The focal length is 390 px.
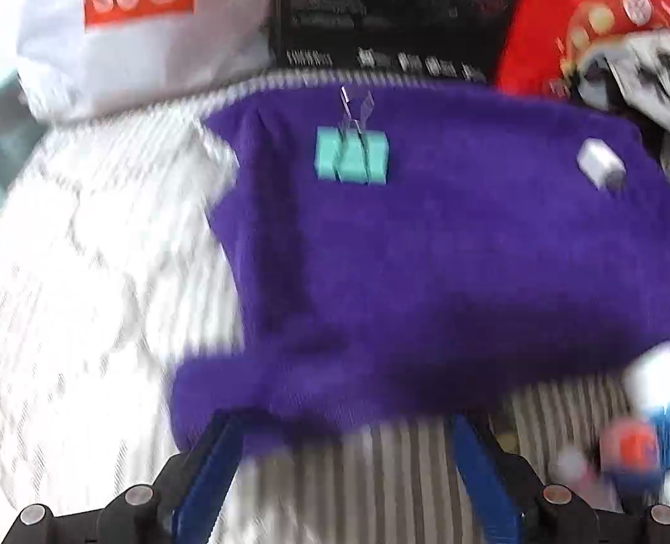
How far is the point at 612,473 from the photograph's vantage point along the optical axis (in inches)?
4.66

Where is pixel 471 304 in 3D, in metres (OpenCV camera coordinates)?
(0.068, 0.016, 0.186)

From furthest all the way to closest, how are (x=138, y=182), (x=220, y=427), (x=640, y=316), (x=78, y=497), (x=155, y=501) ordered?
(x=138, y=182)
(x=640, y=316)
(x=78, y=497)
(x=220, y=427)
(x=155, y=501)

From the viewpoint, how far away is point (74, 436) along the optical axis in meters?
0.14

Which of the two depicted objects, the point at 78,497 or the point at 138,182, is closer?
the point at 78,497

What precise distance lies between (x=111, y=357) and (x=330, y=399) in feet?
0.37

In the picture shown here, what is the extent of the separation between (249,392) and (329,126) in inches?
7.68

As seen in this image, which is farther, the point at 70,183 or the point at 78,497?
the point at 70,183

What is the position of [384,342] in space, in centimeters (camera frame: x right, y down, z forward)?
(2.2, 3.1, 17.1)

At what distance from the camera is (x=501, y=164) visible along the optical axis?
0.855ft

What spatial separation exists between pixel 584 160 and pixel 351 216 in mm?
208

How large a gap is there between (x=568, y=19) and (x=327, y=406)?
37.3 centimetres

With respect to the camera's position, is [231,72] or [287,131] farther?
[231,72]

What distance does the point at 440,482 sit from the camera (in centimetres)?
13.8

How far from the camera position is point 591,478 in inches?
4.97

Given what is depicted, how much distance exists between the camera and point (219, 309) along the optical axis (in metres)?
0.18

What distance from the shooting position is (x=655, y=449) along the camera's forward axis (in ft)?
0.38

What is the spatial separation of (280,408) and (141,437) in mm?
73

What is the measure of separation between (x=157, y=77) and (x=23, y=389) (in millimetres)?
249

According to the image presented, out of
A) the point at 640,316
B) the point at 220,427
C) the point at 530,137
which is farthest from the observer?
the point at 530,137

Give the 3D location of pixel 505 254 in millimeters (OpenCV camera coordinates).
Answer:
(97, -12, 208)

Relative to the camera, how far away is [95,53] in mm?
230

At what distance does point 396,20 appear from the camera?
0.966 ft
